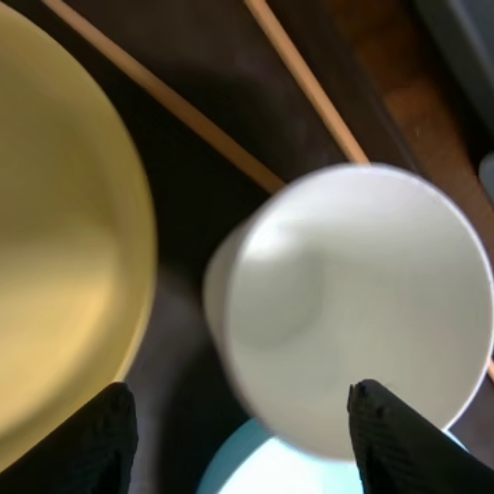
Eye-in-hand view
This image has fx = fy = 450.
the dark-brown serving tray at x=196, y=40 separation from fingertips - 152 millimeters
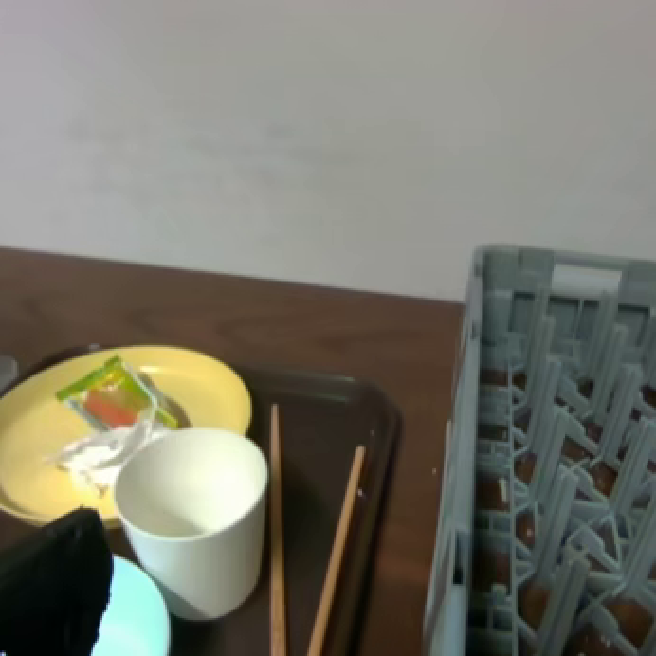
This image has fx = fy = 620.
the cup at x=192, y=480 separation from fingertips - 287 millimeters
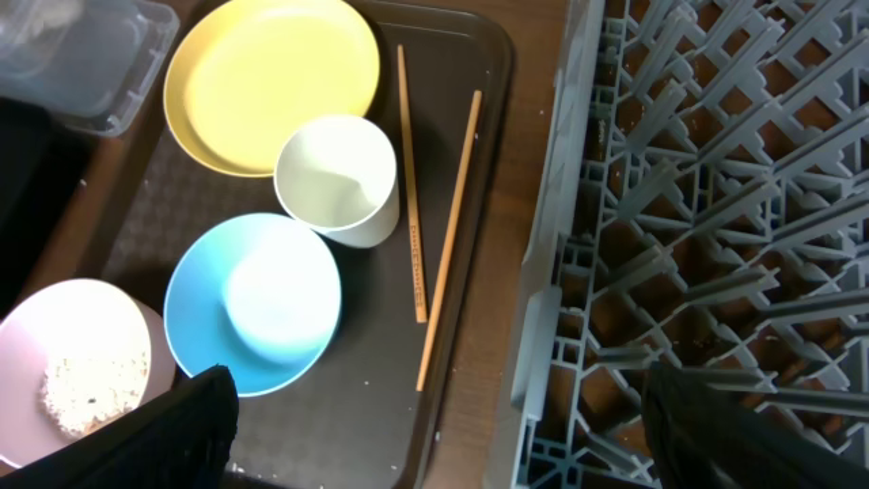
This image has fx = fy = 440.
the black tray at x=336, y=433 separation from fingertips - 241 millimeters
